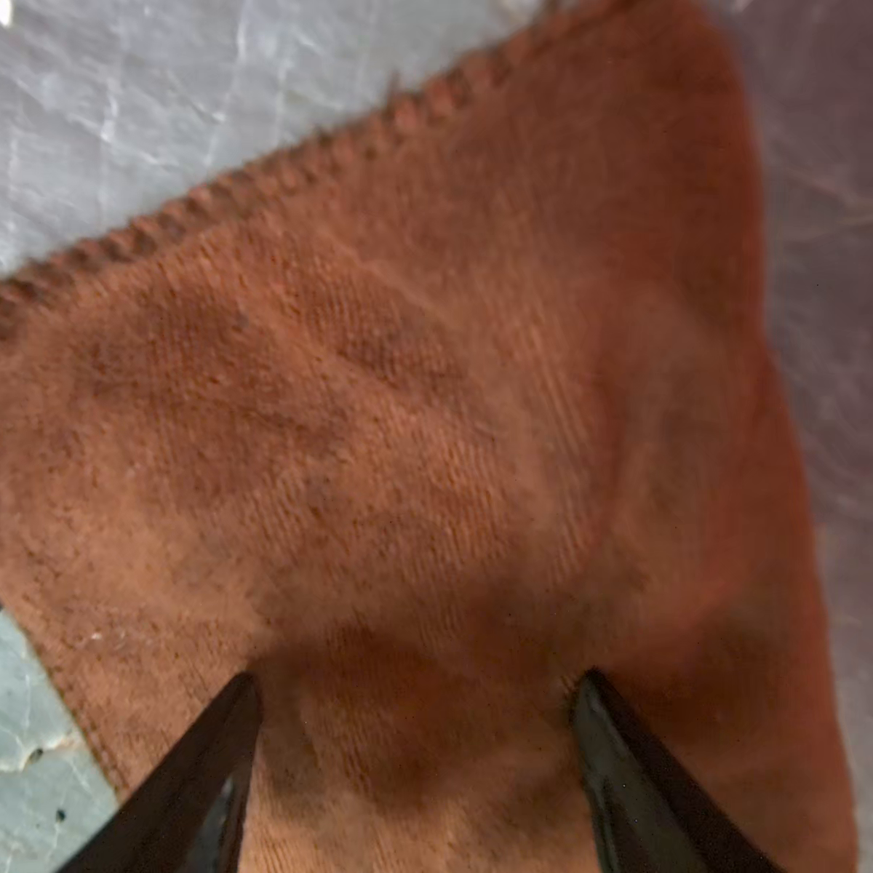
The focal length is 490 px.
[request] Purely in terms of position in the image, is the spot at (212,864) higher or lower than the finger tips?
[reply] The spot at (212,864) is lower in the image.
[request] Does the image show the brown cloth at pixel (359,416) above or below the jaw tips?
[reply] In the image, the brown cloth at pixel (359,416) is above the jaw tips.
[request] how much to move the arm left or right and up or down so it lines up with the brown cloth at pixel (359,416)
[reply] 0 inches left and 2 inches up, then it's aligned.
